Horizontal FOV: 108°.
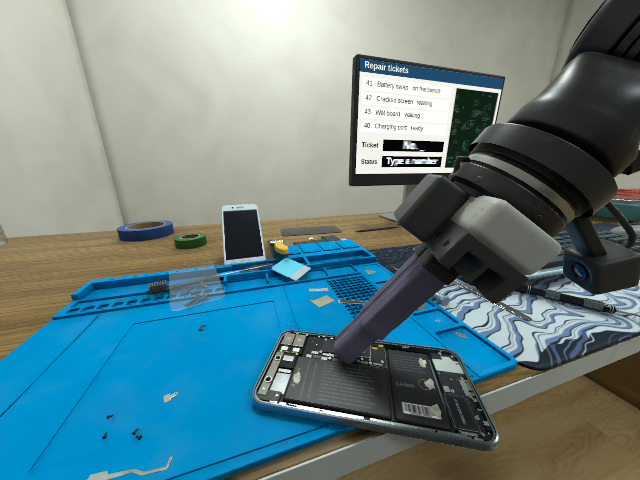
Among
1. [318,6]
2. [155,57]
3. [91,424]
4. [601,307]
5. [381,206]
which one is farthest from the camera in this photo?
[381,206]

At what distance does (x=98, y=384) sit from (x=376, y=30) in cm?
229.3

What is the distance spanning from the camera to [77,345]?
0.21m

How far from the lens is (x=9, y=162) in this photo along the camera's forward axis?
0.83 meters

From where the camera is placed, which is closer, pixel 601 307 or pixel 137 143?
pixel 601 307

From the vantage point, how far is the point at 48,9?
1.08 meters

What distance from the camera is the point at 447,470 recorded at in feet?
2.40

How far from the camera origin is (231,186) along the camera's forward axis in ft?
5.53

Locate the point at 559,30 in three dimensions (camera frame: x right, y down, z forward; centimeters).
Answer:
(222.2, -194.4, 215.3)

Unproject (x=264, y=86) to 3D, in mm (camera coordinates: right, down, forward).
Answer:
(-376, -1039, 1571)

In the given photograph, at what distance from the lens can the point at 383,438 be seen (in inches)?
5.84

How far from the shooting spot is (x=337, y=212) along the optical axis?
2.00 m

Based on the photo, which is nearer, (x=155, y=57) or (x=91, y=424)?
(x=91, y=424)

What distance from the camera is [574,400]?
94.8 centimetres

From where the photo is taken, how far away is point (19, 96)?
89.2 centimetres

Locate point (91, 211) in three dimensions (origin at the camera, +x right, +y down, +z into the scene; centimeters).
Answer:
(-122.2, -15.2, 124.0)

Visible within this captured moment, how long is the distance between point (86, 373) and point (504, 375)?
336mm

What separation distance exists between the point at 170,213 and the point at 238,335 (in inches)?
67.28

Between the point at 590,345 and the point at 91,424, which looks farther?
the point at 590,345

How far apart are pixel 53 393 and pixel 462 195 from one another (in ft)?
1.01

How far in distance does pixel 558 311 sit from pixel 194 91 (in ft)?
6.23

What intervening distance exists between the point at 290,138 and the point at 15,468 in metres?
1.81

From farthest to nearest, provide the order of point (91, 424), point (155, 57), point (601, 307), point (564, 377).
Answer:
1. point (155, 57)
2. point (601, 307)
3. point (564, 377)
4. point (91, 424)
